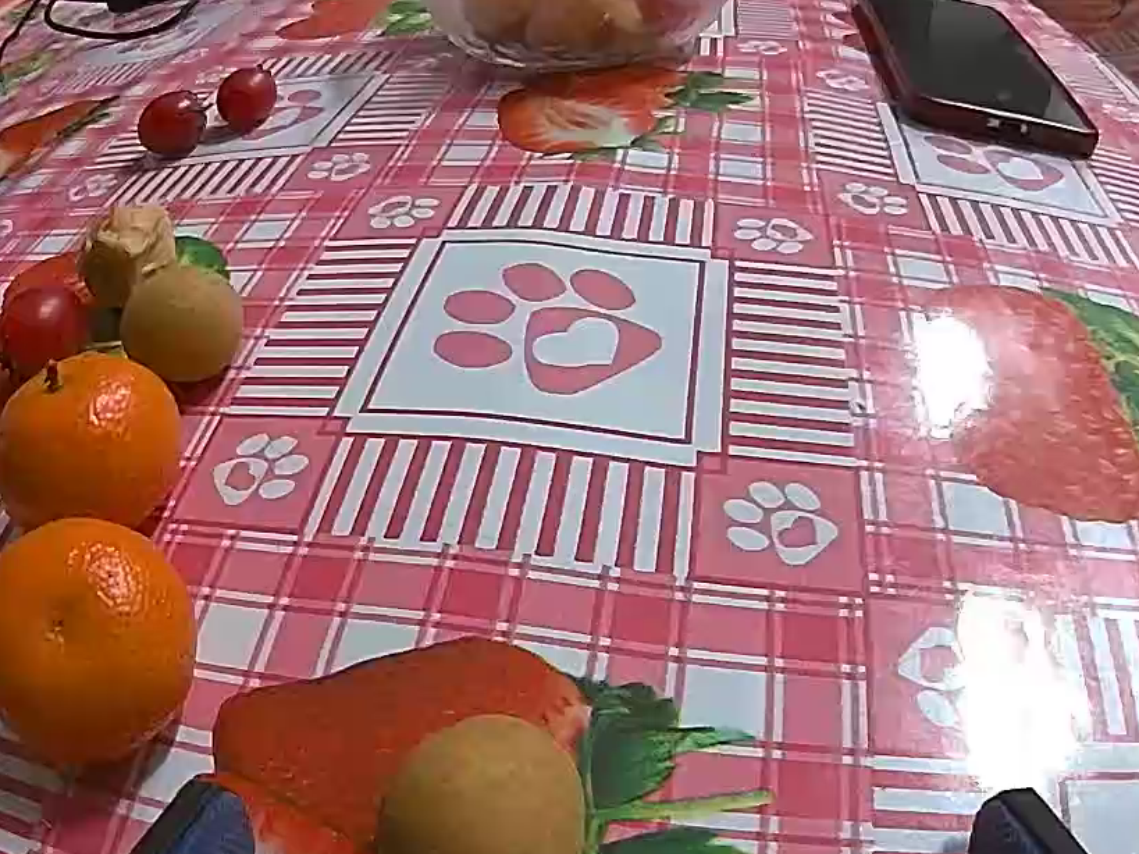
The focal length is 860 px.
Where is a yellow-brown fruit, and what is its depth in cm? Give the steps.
Position in the image: (477, 842)
Opposite edges: (381, 810), (582, 841)
Apparent span = sqrt((582 - 381)^2 + (841 - 810)^2) = 203 px
Actual span ≈ 2.3 cm
Depth = focal length * actual span / apparent span = 860 * 2.3 / 203 = 9.7 cm
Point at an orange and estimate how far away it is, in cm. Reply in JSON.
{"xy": [84, 622], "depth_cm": 10.0}
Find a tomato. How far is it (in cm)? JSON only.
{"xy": [246, 93], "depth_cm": 24.3}
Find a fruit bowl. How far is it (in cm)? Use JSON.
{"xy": [516, 13], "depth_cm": 24.8}
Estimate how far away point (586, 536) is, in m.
0.14
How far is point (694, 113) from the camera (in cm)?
24.7
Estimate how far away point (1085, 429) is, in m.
0.16
